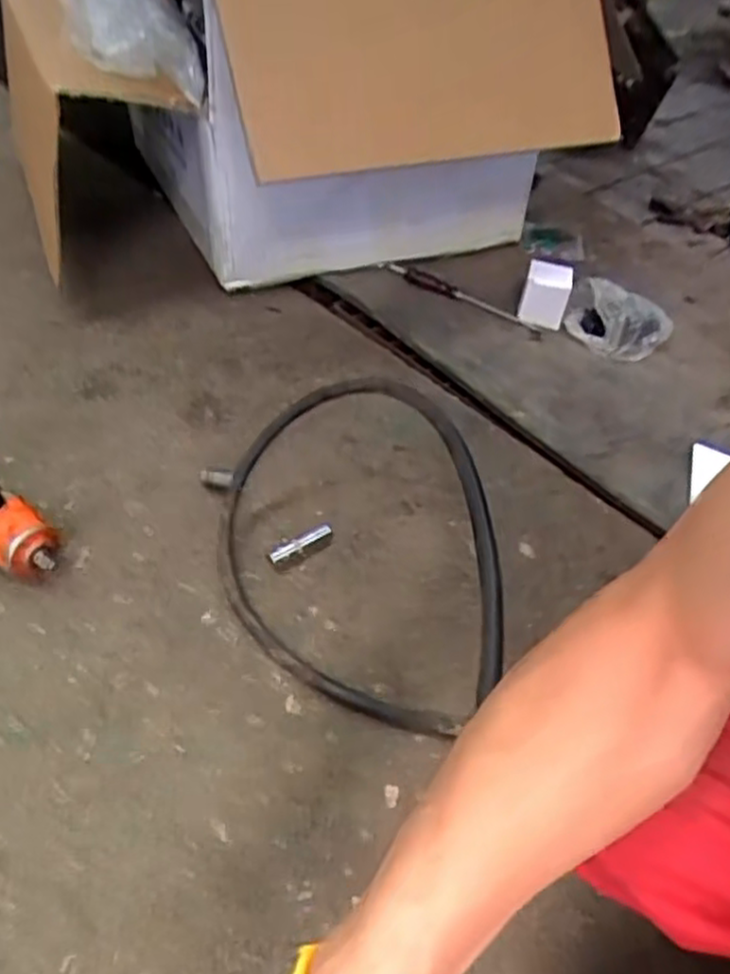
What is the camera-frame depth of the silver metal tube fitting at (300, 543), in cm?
86.6
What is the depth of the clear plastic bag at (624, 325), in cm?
116.6
